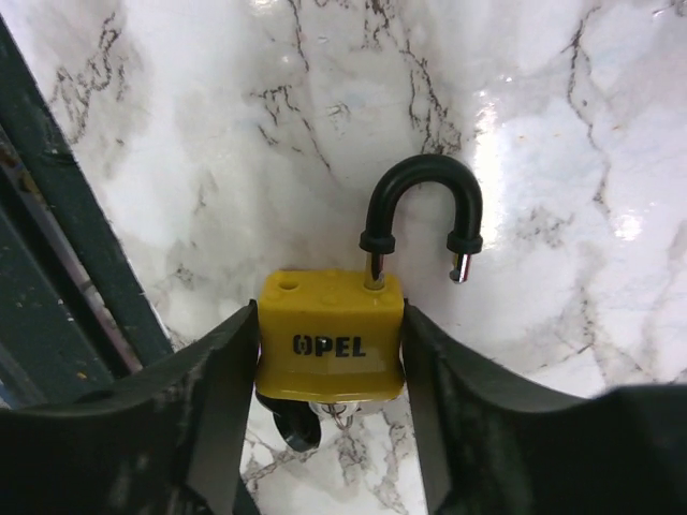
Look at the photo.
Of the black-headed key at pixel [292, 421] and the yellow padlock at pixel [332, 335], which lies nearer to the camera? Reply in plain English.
Of the black-headed key at pixel [292, 421] and the yellow padlock at pixel [332, 335], the camera is closer to the yellow padlock.
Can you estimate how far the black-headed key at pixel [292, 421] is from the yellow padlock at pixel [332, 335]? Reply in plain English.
The 3D distance between the yellow padlock at pixel [332, 335] and the black-headed key at pixel [292, 421] comes to 1.7 in.
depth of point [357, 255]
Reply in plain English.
Point [357, 255] appears at a camera distance of 5.5 in.
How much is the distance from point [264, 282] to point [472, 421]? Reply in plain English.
From point [264, 282] to point [472, 421] it is 3.5 in.
